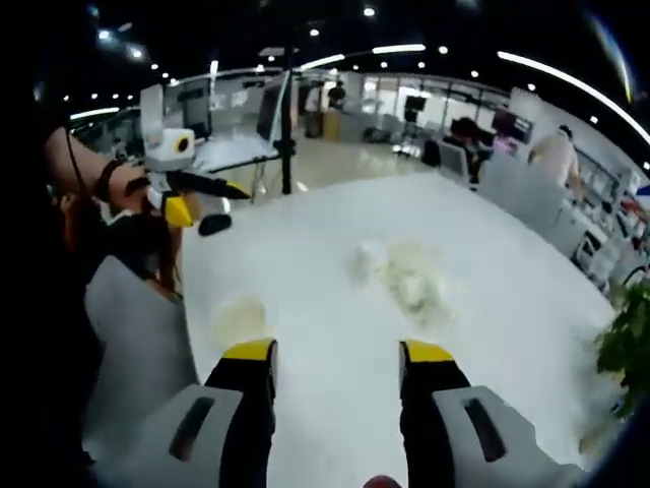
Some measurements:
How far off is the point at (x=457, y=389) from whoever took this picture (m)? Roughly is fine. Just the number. 0.06
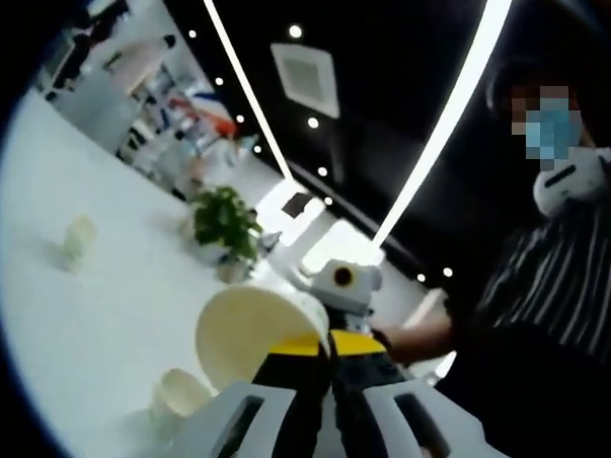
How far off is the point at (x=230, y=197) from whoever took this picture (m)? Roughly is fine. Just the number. 0.88
